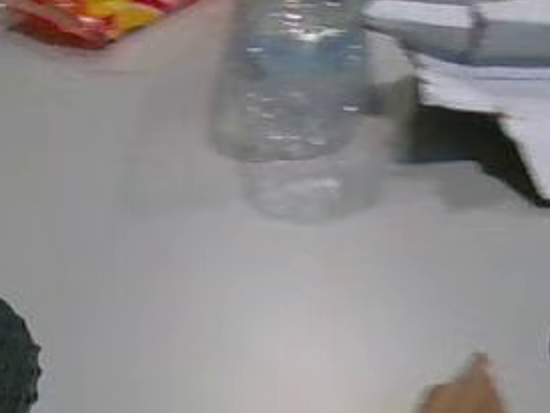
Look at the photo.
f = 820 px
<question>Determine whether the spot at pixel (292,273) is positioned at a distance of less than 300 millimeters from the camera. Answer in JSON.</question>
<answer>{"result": true}</answer>
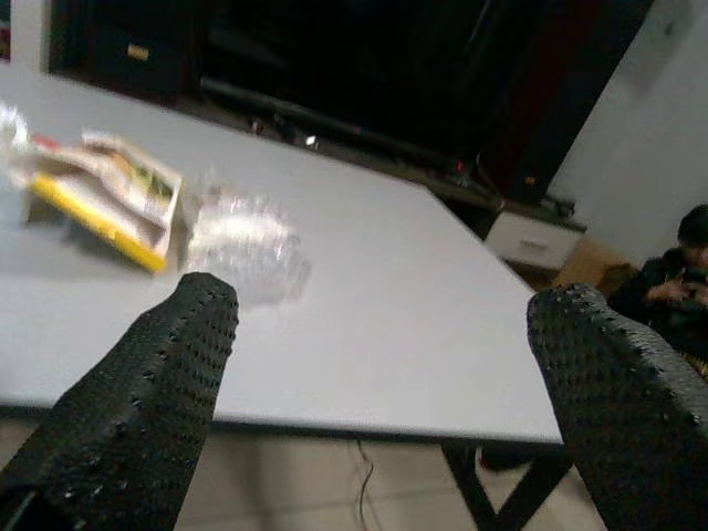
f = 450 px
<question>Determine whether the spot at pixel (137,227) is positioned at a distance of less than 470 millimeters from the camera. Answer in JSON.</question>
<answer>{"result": true}</answer>
